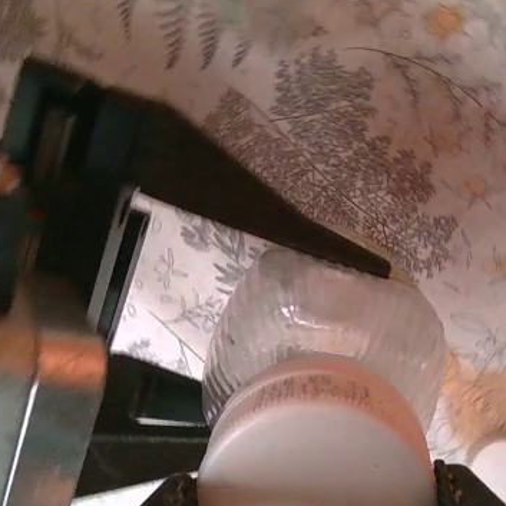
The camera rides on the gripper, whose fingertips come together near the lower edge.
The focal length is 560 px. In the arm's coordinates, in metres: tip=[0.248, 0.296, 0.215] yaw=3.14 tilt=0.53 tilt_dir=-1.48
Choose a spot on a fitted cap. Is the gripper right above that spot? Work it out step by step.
Fitted cap: pixel (308, 485)
Going straight down, the gripper lands at: (314, 497)
Offset right in the picture ≈ 0.000 m
Offset up in the picture ≈ 0.005 m
Picture right, in the arm's axes = (cos(yaw), sin(yaw)) = (cos(3.14), sin(3.14)) = (-1.000, 0.002)
Picture up, in the arm's axes = (-sin(yaw), cos(yaw)) = (-0.002, -1.000)
Move = offset right × picture right + offset up × picture up = 0.000 × (-1.000, 0.002) + 0.005 × (-0.002, -1.000) = (0.000, -0.005) m
Target = tip + move = (0.248, 0.296) + (0.000, -0.005) = (0.248, 0.291) m
Length of the move = √(0.000² + (-0.005)²) = 0.005 m
Lined up (within 0.02 m)? 0.005 < 0.02, so yes
